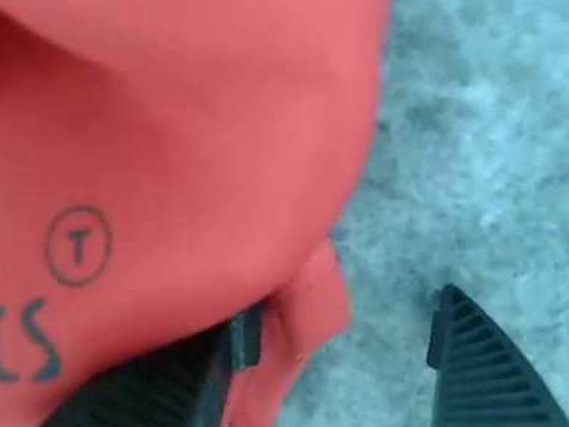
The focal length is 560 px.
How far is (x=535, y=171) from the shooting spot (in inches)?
4.14

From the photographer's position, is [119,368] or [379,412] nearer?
[119,368]

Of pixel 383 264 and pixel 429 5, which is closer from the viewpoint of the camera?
pixel 429 5

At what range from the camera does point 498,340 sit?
3.98 inches

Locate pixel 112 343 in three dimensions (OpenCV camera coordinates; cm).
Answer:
(-3.1, 2.3, 10.3)

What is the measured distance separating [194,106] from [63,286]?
0.040 metres

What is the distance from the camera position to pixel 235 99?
0.087 m

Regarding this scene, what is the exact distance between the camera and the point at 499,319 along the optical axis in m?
0.121

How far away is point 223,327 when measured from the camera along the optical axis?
113 millimetres

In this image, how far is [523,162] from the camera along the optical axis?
104 millimetres

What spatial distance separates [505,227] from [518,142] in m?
0.018

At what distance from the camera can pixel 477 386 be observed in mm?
92

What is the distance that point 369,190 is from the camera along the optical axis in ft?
0.353

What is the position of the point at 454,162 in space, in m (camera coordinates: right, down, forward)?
(0.032, -0.009, 0.105)

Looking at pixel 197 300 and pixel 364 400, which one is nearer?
pixel 197 300

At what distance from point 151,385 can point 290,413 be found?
4.8 centimetres

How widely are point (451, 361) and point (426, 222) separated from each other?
1.06 inches

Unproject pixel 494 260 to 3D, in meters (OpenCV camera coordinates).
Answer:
(0.043, 0.010, 0.114)

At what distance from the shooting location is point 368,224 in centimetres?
11.1

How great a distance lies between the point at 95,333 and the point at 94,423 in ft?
0.063

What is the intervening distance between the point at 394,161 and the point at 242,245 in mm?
33
